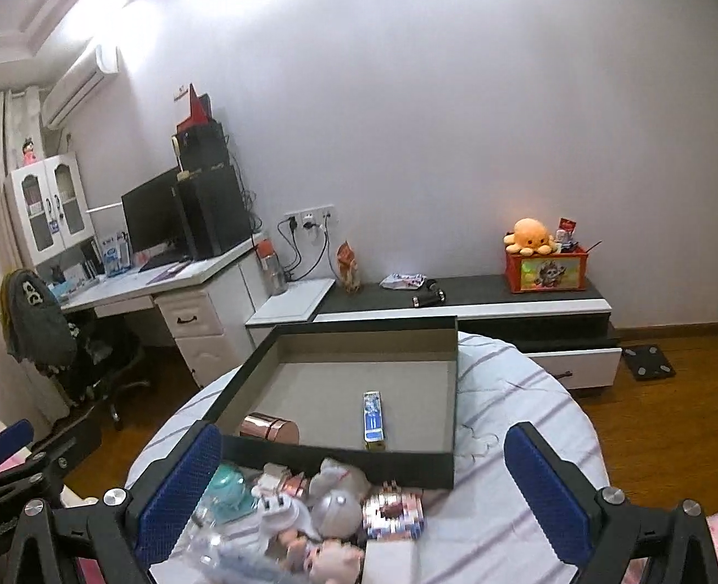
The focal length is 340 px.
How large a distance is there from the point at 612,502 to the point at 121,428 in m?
2.141

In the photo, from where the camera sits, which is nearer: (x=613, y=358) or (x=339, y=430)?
(x=339, y=430)

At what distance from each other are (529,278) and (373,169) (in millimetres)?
782

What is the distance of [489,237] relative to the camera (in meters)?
1.392

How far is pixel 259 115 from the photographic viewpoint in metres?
1.382

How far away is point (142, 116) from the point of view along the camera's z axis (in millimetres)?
1490

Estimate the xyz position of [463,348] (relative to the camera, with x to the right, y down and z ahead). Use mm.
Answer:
(148, 78, 459)

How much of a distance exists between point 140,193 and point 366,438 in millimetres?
1807

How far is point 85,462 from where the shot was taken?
1219 millimetres

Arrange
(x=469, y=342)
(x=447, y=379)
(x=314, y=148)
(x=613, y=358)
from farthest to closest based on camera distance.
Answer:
(x=314, y=148), (x=613, y=358), (x=469, y=342), (x=447, y=379)

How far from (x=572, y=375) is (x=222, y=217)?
1577mm

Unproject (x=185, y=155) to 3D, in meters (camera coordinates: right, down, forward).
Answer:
(-0.726, -0.596, 1.226)

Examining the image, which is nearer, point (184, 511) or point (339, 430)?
point (184, 511)

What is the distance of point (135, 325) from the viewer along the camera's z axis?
2.175 m

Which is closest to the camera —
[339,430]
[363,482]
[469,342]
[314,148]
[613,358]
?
[363,482]

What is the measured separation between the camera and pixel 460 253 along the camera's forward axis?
1.453 m

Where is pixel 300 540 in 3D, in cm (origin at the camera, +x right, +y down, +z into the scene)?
(-4.6, 18.6, 20.4)

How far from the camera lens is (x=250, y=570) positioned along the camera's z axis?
0.176 metres

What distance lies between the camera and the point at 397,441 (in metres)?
0.334

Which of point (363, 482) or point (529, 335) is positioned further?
point (529, 335)

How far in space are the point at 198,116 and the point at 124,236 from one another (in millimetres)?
1125

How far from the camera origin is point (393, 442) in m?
0.333

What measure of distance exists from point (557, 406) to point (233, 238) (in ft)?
4.615
